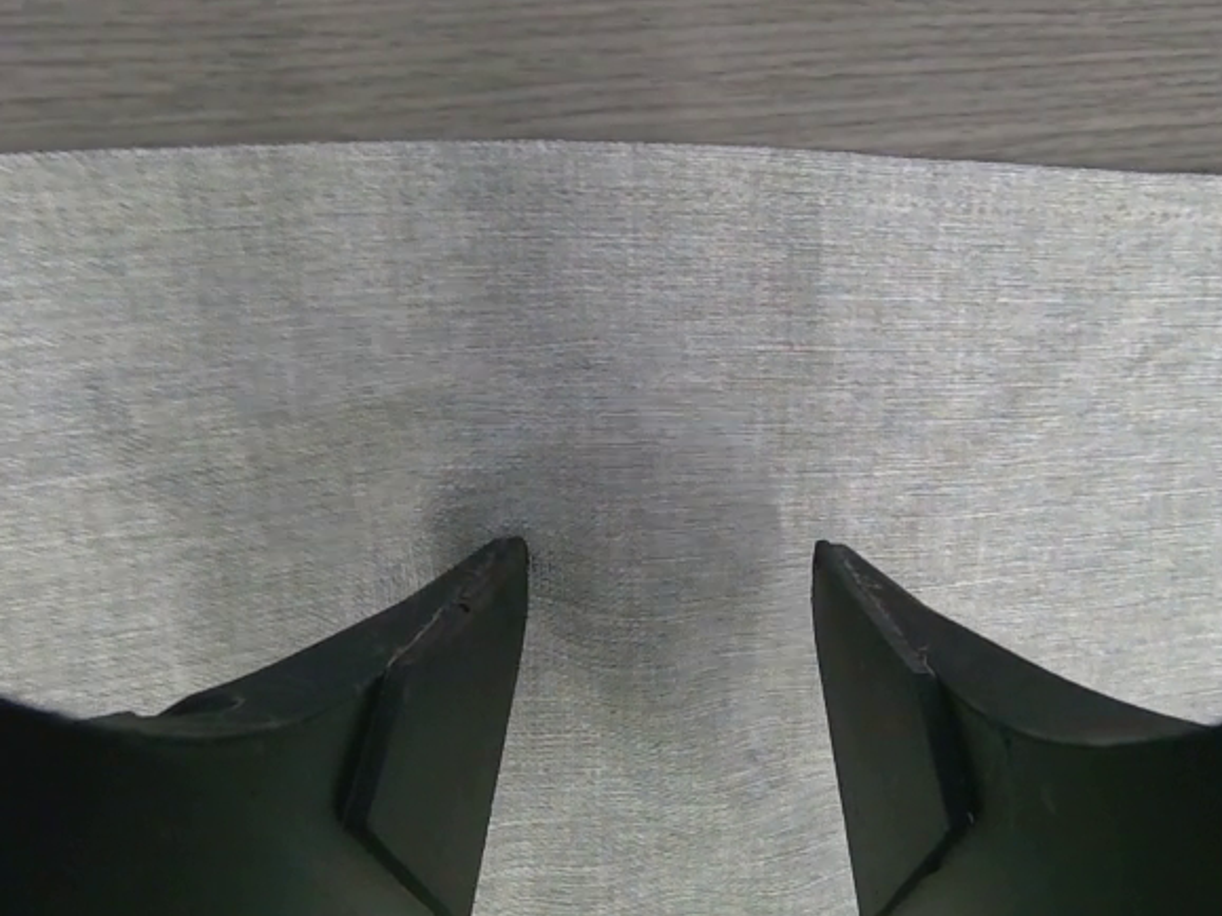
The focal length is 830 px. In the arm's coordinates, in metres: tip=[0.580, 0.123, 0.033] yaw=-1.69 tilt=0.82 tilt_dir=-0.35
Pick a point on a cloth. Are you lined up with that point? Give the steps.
Cloth: at (307, 368)
Where the gripper would land if lowered straight down: (650, 549)
Error right in the picture ≈ -0.060 m
Error up in the picture ≈ 0.034 m
Picture right, in the arm's axes = (cos(yaw), sin(yaw)) = (cos(-1.69), sin(-1.69)) = (-0.119, -0.993)
Picture up, in the arm's axes = (-sin(yaw), cos(yaw)) = (0.993, -0.119)
Move = error right × picture right + error up × picture up = -0.060 × (-0.119, -0.993) + 0.034 × (0.993, -0.119) = (0.041, 0.056) m
Target = tip + move = (0.580, 0.123) + (0.041, 0.056) = (0.621, 0.179) m
Distance to move = √(0.041² + 0.056²) = 0.069 m
Lined up (within 0.02 m)? 0.069 ≥ 0.02, so no
